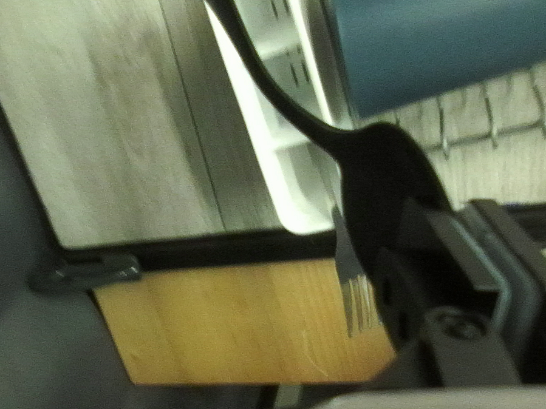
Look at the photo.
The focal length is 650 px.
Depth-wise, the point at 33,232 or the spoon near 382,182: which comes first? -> spoon near 382,182
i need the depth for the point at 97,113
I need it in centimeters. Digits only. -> 49.7
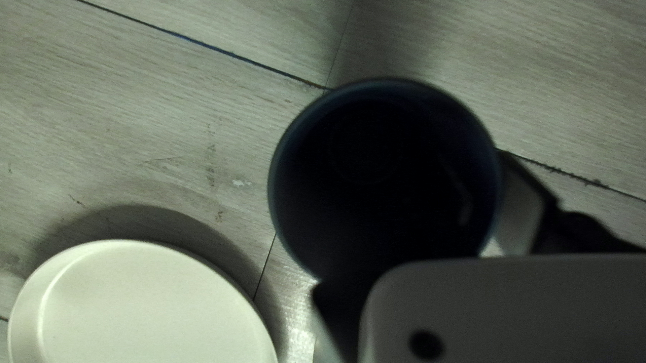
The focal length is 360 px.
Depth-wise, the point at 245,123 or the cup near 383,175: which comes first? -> cup near 383,175
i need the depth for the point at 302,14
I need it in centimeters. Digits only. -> 27.0
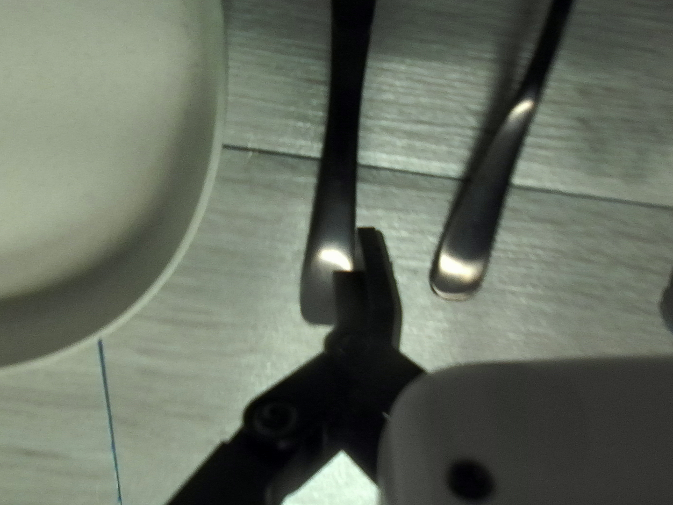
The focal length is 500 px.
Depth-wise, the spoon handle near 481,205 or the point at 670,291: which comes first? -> point at 670,291
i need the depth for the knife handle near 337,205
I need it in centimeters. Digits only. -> 17.8
